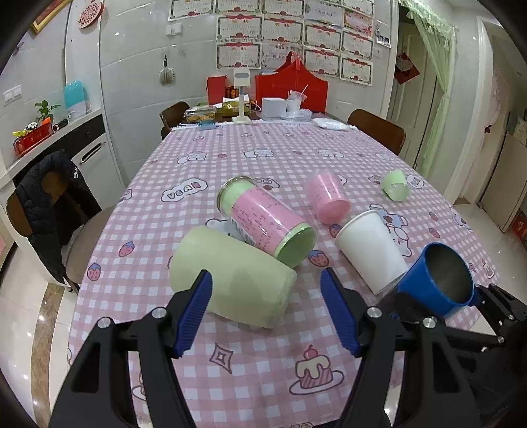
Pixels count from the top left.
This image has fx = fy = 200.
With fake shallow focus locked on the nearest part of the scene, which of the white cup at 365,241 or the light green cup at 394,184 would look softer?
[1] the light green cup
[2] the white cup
1
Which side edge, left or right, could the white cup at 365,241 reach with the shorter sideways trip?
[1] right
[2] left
1
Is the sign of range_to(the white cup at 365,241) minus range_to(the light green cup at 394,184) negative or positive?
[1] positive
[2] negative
2
